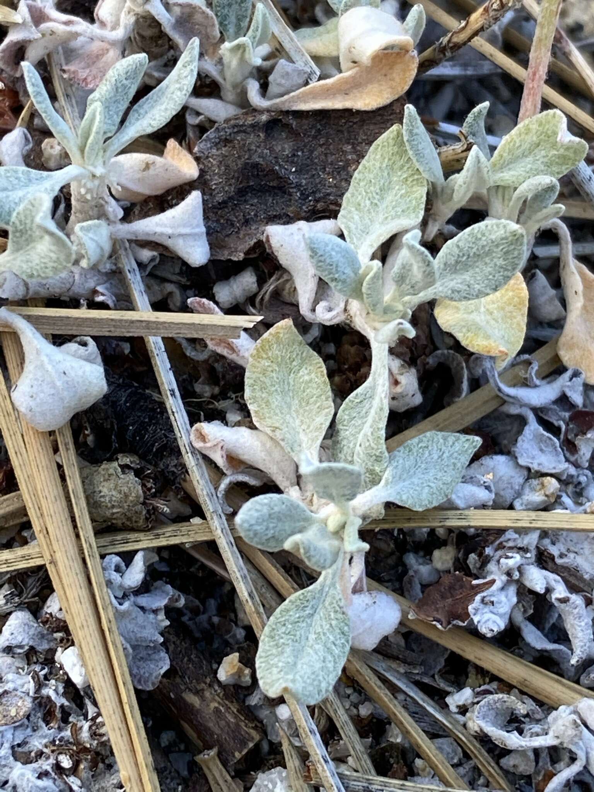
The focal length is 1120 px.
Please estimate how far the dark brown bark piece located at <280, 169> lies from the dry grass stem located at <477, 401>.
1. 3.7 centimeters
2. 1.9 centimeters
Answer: 1
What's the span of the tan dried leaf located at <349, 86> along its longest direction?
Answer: 2.0 centimeters
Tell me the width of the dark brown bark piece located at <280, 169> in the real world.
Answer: 1.5 centimeters
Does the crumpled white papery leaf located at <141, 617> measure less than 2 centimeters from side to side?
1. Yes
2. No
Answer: 1
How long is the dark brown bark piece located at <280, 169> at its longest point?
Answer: 2.7 centimeters
